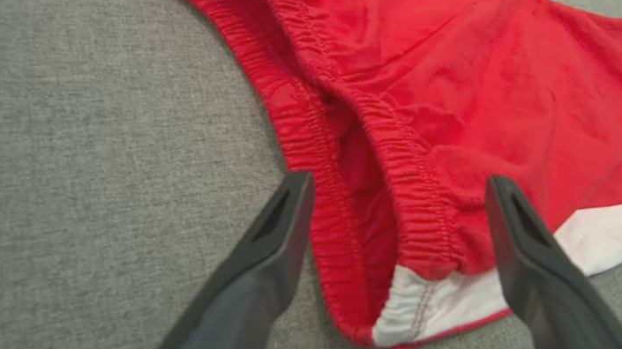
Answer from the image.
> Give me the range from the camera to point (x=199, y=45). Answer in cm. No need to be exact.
Approximately 18 centimetres
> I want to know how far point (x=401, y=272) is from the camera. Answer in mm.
Approximately 110 millimetres
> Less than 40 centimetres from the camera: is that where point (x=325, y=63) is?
Yes
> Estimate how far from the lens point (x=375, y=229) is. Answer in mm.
Approximately 144 millimetres
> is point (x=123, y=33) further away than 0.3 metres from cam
No
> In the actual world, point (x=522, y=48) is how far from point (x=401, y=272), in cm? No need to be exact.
Approximately 16 centimetres
